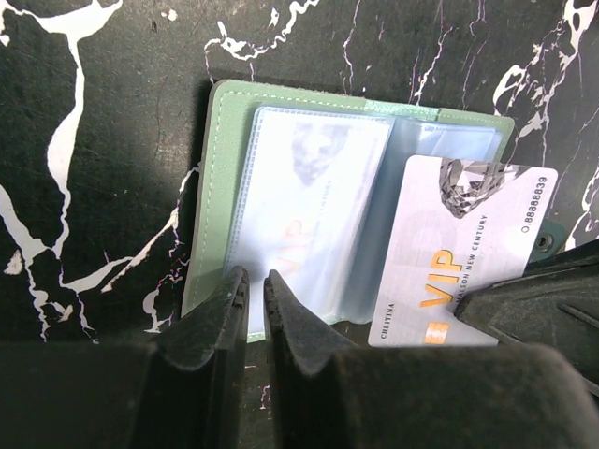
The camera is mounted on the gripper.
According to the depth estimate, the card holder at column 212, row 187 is 13.0 cm from the camera.
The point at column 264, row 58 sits 12.6 cm from the camera.
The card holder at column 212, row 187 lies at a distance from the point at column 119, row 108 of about 3.7 cm.
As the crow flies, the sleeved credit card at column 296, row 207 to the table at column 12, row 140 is 8.9 cm.
